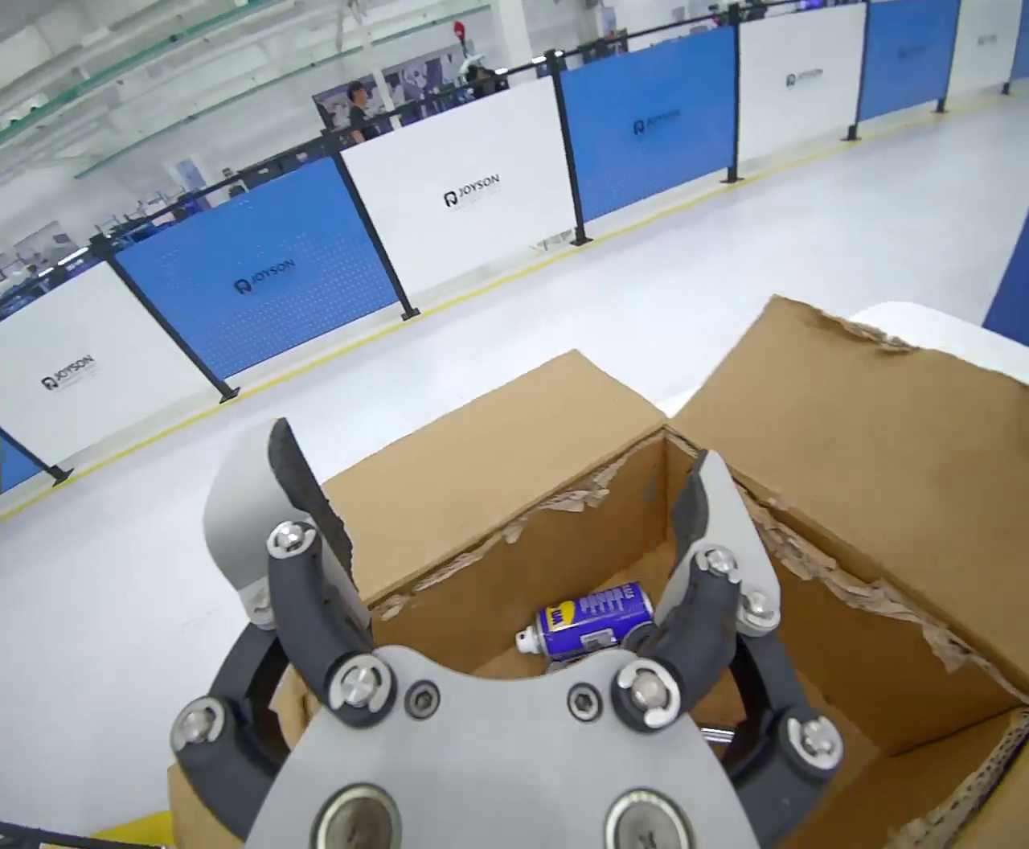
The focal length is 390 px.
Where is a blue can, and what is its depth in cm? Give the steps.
Location: (592, 613)
Edges: (516, 648), (650, 603)
Size in the image = √((650 − 516)² + (648 − 603)²) = 141 px
Actual size ≈ 11.8 cm
Depth = focal length × actual size / size in the image = 390 × 11.8 / 141 = 32.6 cm
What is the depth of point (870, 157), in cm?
292.5
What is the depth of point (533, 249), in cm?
312.7
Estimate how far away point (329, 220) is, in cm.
238.9
